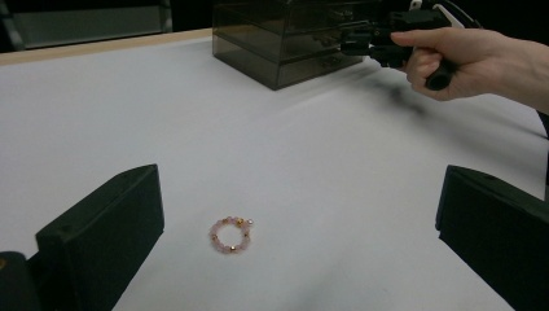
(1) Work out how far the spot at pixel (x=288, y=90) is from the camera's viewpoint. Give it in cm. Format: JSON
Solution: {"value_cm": 37.1}
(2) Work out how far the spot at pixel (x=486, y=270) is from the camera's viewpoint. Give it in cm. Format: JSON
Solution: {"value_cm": 7.6}
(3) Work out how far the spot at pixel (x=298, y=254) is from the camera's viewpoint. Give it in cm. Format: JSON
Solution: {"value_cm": 18.7}
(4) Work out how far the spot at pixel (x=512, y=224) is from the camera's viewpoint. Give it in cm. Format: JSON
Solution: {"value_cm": 6.8}
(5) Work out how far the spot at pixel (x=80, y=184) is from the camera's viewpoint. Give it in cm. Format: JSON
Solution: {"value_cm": 20.4}
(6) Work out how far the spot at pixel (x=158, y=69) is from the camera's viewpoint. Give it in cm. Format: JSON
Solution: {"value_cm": 36.3}
